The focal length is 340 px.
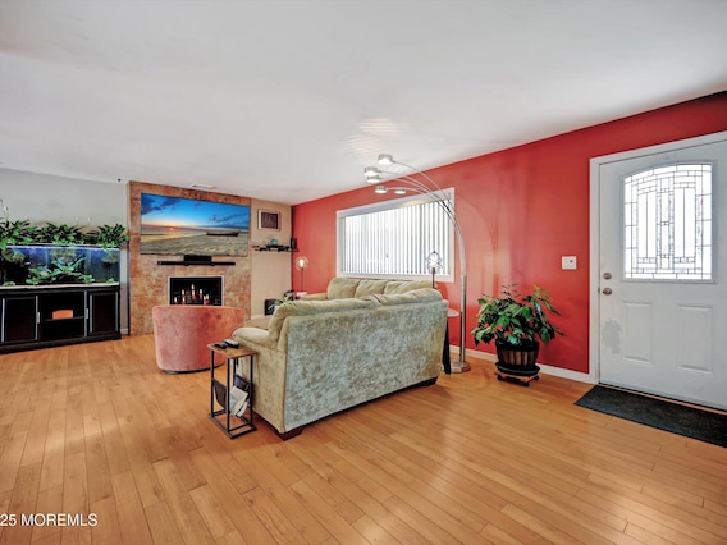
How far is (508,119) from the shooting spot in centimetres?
316

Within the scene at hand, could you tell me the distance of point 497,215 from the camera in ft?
13.3

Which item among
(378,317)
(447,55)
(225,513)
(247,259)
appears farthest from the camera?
(247,259)

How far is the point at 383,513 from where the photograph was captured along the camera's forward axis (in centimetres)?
165

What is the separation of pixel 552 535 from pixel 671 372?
2.33m

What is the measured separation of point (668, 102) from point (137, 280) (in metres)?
7.41

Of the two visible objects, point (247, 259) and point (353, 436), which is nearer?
point (353, 436)

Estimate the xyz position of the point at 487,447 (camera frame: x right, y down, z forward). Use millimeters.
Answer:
(827, 1164, 2219)

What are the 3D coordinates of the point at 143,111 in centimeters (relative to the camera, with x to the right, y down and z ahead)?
(-200, -147, 319)

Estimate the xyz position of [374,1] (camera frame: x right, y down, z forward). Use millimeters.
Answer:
(61, -1424, 1780)

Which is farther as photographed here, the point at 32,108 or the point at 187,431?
the point at 32,108

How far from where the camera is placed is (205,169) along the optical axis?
516 cm

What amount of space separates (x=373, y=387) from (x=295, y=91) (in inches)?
98.1

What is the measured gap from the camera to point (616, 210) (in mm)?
3136

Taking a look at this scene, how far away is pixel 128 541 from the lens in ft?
4.99

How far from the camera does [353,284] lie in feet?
18.1

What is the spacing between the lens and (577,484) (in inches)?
71.6

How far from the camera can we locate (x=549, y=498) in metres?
1.72

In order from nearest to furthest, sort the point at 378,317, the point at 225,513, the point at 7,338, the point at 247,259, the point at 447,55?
the point at 225,513 < the point at 447,55 < the point at 378,317 < the point at 7,338 < the point at 247,259

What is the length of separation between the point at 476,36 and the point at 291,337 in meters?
2.20

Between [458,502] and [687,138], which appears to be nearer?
[458,502]

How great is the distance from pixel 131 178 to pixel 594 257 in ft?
21.9

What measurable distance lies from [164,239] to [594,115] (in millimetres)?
6614
